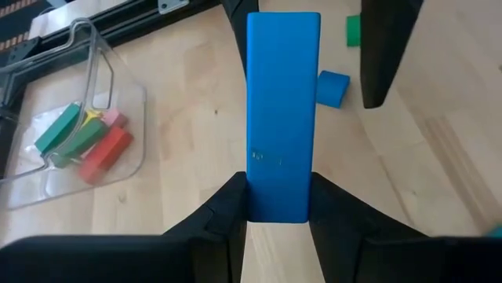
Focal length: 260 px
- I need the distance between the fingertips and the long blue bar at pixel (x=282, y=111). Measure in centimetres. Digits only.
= 4
